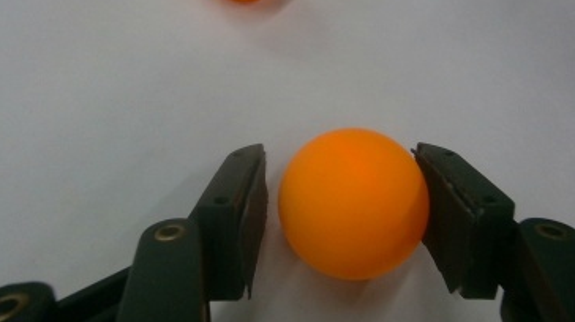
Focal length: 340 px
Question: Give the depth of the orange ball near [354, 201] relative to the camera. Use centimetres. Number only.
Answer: 6.7

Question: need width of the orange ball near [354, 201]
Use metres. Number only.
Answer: 0.033

